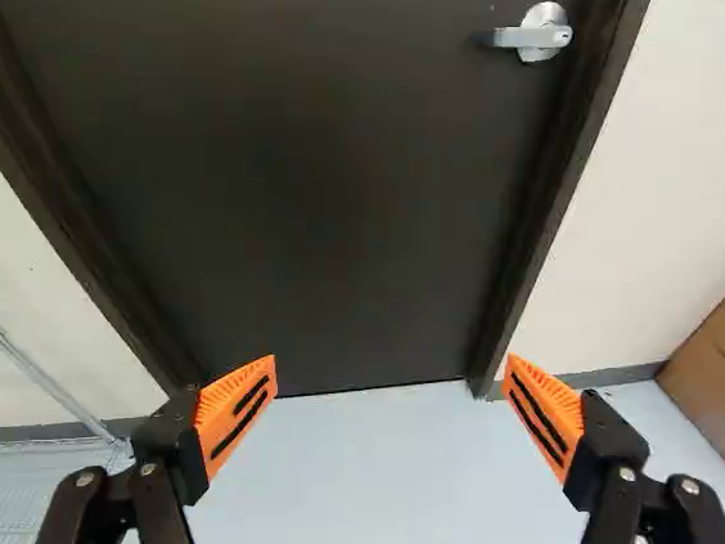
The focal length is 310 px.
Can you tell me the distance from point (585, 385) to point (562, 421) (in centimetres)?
120.4

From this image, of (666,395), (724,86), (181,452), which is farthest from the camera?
(666,395)

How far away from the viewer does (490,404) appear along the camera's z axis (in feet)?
3.292

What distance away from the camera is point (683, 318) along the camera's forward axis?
885mm

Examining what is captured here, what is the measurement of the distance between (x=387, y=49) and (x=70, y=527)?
0.622m

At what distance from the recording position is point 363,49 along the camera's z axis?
20.19 inches

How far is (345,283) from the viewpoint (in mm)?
790

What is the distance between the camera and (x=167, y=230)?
0.670 meters

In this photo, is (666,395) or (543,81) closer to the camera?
(543,81)

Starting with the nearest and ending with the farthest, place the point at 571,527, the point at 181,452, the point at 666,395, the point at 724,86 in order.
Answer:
the point at 181,452, the point at 724,86, the point at 571,527, the point at 666,395

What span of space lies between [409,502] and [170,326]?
783 millimetres

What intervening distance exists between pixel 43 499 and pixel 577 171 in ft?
5.039

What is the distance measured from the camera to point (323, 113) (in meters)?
0.562

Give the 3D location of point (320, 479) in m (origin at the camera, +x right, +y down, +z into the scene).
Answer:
(-0.118, 0.583, 0.831)

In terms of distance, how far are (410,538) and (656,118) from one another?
1055 millimetres

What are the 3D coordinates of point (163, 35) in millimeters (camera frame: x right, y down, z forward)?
(-295, -351, 490)

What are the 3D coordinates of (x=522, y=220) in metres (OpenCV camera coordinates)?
(0.369, -0.118, 0.696)

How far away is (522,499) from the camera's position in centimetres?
77.0

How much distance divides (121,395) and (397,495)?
85.5cm

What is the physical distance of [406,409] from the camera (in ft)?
3.268

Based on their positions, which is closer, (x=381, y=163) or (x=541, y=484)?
(x=381, y=163)

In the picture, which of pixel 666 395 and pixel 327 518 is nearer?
pixel 327 518

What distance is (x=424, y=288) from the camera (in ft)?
2.697
